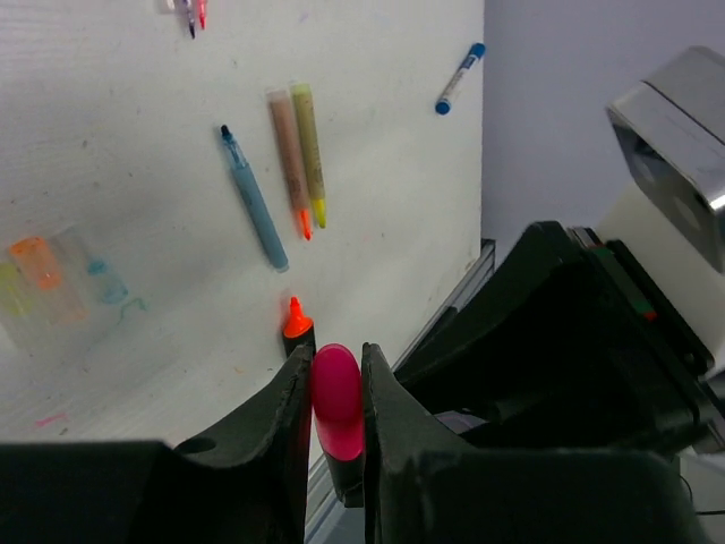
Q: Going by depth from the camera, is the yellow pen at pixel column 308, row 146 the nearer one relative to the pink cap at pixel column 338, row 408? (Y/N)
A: N
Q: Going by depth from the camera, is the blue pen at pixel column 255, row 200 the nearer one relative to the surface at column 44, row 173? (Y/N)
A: N
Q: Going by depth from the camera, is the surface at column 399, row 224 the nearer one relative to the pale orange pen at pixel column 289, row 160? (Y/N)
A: N
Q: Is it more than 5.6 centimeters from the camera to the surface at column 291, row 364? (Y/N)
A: Y
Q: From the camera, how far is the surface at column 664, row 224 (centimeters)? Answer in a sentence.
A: The camera sees the surface at column 664, row 224 at a depth of 13.1 centimeters.
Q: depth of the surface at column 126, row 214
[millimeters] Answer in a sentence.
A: The range from the camera to the surface at column 126, row 214 is 217 millimeters.
